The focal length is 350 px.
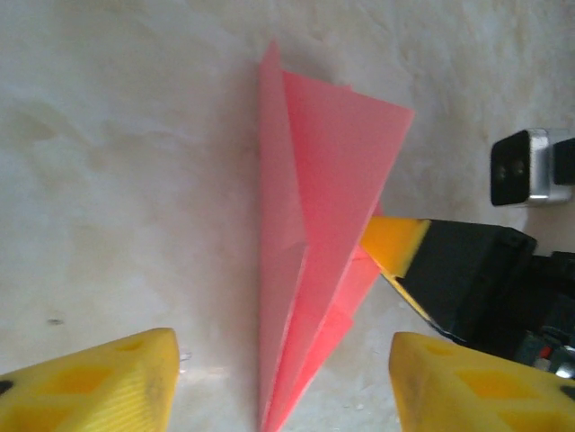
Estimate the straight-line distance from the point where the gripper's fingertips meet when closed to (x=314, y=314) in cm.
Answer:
6.6

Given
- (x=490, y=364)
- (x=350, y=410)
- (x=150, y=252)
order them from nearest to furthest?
(x=490, y=364)
(x=150, y=252)
(x=350, y=410)

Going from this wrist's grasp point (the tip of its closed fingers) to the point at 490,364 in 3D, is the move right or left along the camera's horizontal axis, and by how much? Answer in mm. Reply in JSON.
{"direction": "right", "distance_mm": 42}

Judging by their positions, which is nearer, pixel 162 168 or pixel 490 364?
pixel 490 364

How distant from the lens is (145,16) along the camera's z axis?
0.447 ft

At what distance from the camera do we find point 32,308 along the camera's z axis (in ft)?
0.401

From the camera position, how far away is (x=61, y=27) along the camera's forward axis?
0.120 metres

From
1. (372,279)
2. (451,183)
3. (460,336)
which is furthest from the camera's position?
(451,183)

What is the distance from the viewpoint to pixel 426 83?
0.267m

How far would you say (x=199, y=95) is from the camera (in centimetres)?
15.4

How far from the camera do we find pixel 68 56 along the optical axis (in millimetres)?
122

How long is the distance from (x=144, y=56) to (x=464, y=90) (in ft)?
0.906

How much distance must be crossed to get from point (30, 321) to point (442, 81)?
307 mm

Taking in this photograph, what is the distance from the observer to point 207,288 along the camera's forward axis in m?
0.165

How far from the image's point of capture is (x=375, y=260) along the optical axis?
0.617ft

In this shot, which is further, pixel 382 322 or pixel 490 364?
pixel 382 322

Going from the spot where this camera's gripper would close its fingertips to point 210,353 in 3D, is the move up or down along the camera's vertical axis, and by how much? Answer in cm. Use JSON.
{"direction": "down", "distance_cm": 3.0}

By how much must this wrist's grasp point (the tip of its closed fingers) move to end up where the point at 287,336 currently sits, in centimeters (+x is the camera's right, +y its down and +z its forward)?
(0.2, 2.1, 7.3)

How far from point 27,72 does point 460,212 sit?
1.073ft

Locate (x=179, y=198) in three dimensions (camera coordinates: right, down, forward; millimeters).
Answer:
(-44, -9, 153)

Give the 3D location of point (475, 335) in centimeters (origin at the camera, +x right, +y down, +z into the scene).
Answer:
(9.6, 5.7, 17.3)

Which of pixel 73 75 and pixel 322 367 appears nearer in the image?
pixel 73 75

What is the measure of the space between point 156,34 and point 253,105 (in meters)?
0.052

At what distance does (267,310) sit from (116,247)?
0.253 ft

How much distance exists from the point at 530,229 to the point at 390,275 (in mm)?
84

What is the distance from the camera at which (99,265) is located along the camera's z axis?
0.442ft

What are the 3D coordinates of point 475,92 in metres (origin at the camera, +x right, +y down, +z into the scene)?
(0.178, -0.116, 0.322)
